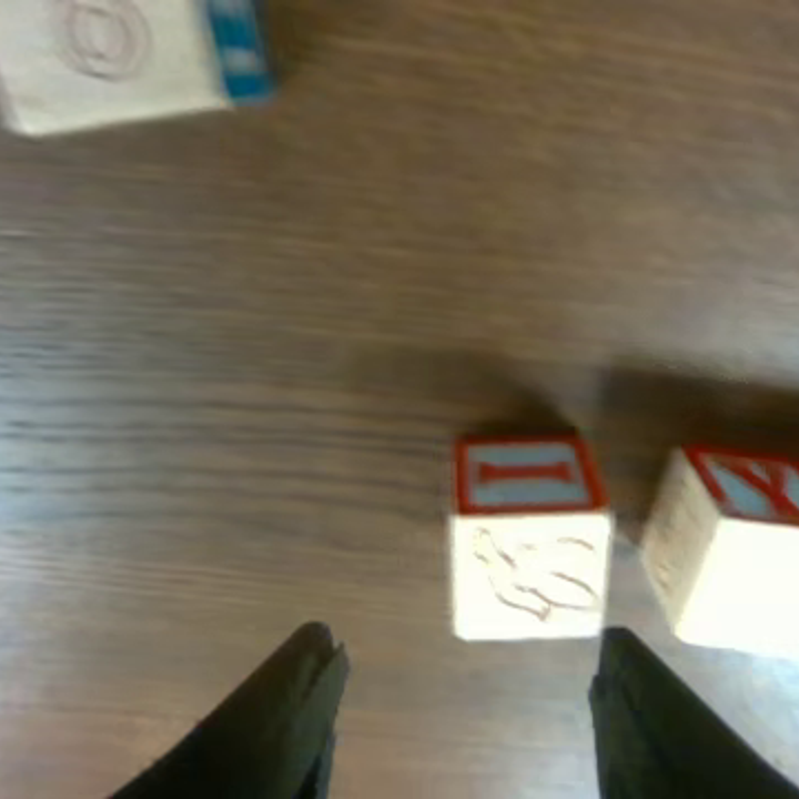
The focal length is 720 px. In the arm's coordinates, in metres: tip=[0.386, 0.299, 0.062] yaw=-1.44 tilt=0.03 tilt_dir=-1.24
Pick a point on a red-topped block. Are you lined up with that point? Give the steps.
Red-topped block: at (531, 533)
Where the gripper would land: (455, 471)
Offset right in the image ~ 0.013 m
Offset up in the image ~ -0.007 m
Image right, in the arm's axes = (cos(yaw), sin(yaw)) = (cos(-1.44), sin(-1.44)) = (0.130, -0.991)
Image up, in the arm's axes = (-sin(yaw), cos(yaw)) = (0.991, 0.130)
Move = offset right * image right + offset up * image up = 0.013 * (0.130, -0.991) + (-0.007) * (0.991, 0.130) = (-0.005, -0.014) m
Goal = tip + move = (0.386, 0.299) + (-0.005, -0.014) = (0.381, 0.285) m
Length of the move = sqrt((-0.005)**2 + (-0.014)**2) = 0.015 m
Lined up (within 0.02 m)? 0.015 < 0.02, so yes
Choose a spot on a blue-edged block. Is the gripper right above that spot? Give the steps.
Blue-edged block: at (114, 54)
Where the gripper would land: (455, 471)
Offset right in the image ~ -0.047 m
Offset up in the image ~ 0.074 m
Image right, in the arm's axes = (cos(yaw), sin(yaw)) = (cos(-1.44), sin(-1.44)) = (0.130, -0.991)
Image up, in the arm's axes = (-sin(yaw), cos(yaw)) = (0.991, 0.130)
Move = offset right * image right + offset up * image up = -0.047 * (0.130, -0.991) + 0.074 * (0.991, 0.130) = (0.067, 0.056) m
Goal = tip + move = (0.386, 0.299) + (0.067, 0.056) = (0.453, 0.355) m
Length of the move = sqrt(0.067**2 + 0.056**2) = 0.087 m
Lined up (within 0.02 m)? 0.087 >= 0.02, so no
